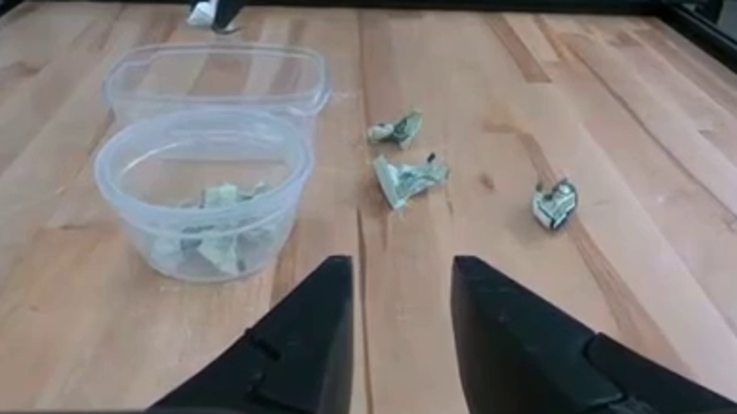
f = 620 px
Behind point 694,351, at a greater camera distance, sits point 522,100, by 0.219 m.
The distance from point 522,100 to point 694,351 is 0.268 m.
Straight-line distance, point 327,325 to point 197,39: 0.564 m.
The z-distance from the camera to point 222,144 is 0.381 m.
